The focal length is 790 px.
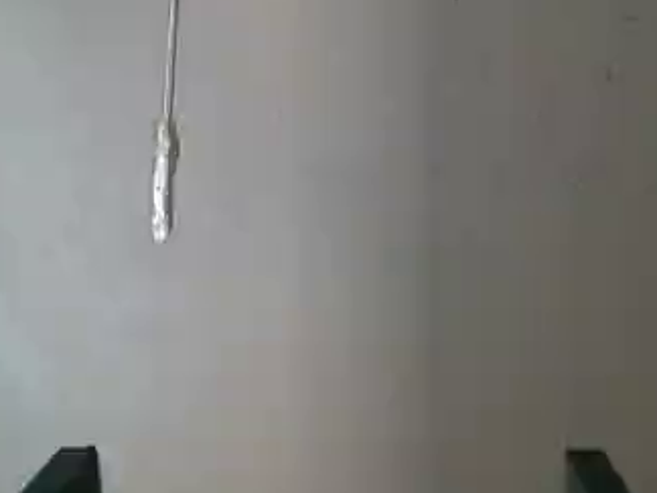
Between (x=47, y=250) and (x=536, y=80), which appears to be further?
(x=47, y=250)

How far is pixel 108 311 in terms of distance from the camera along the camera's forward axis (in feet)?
2.134

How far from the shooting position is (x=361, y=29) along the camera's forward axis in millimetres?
558

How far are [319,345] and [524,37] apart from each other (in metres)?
0.278

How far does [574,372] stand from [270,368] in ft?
0.766

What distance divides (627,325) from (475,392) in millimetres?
124

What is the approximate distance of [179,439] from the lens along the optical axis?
2.176 feet

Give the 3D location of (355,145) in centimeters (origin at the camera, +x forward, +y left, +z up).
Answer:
(57.8, -2.1, 7.5)

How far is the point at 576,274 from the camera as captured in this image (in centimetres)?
56.6

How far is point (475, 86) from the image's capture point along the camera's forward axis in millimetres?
550

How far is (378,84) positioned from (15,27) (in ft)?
0.943

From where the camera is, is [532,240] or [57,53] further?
[57,53]

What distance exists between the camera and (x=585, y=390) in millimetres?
584

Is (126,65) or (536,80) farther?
(126,65)

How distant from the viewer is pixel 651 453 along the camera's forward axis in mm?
583

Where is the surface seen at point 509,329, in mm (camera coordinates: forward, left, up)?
(586, -136, -62)

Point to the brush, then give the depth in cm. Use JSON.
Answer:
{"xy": [163, 130], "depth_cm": 60.6}

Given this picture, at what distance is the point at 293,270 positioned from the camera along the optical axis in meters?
0.610
